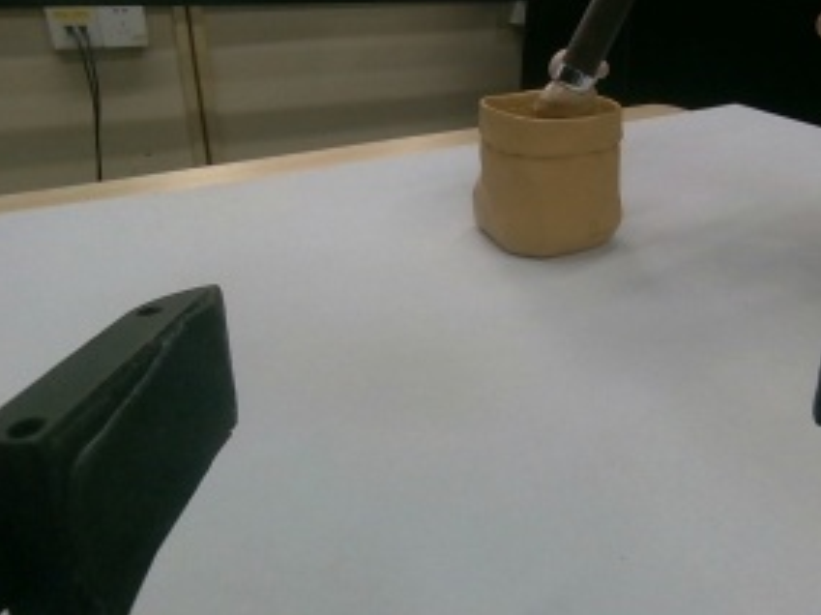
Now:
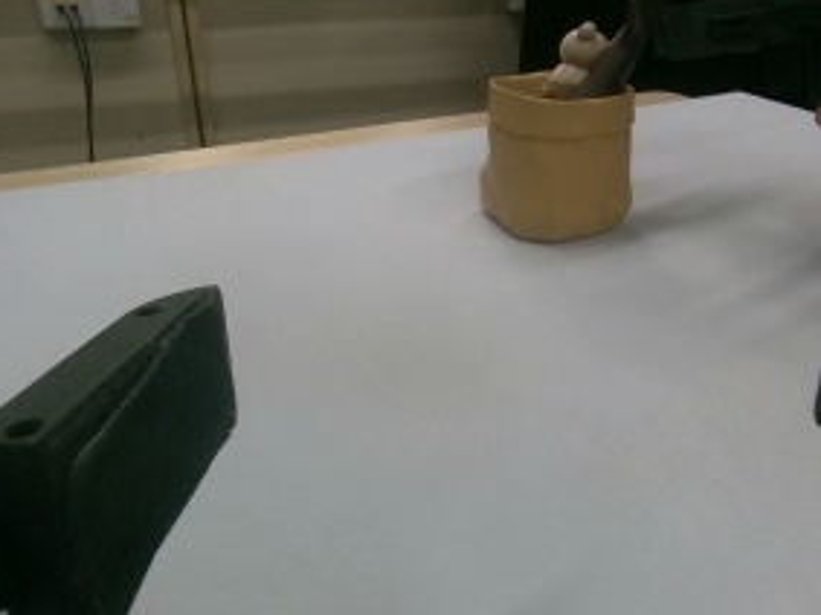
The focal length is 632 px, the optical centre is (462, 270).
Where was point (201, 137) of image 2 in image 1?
[207, 154]
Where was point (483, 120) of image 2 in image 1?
[476, 137]
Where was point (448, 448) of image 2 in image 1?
[434, 460]
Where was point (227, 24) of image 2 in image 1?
[233, 42]
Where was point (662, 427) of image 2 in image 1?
[645, 439]
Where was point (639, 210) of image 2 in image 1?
[630, 224]
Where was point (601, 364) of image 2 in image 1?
[587, 377]
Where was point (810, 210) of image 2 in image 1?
[809, 221]
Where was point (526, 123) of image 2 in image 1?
[515, 141]
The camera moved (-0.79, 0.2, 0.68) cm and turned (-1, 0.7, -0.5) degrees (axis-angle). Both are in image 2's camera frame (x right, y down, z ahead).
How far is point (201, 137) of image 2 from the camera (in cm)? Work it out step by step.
In image 1: (207, 154)
Lens distortion: small
Without the rotation = (207, 154) rotated by (1, -0.7, 0.5) degrees = (198, 140)
Parallax in x = 198 - 201 = -3 px, too small to triangulate
Depth ~ 144.3 cm
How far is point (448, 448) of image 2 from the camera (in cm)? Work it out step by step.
In image 1: (434, 460)
Lens distortion: small
Without the rotation = (434, 460) rotated by (1, -0.7, 0.5) degrees = (425, 448)
Parallax in x = 425 - 448 = -23 px
Pixels from centre = 425 - 462 = -37 px
Depth = (focal length * move right - pixels from centre * move ahead) / parallax = (632 * (-0.79) - (-37) * 0.68) / (-23) = (-499.28 - (-25.16)) / (-23) = -474.12 / (-23) = 20.6 cm
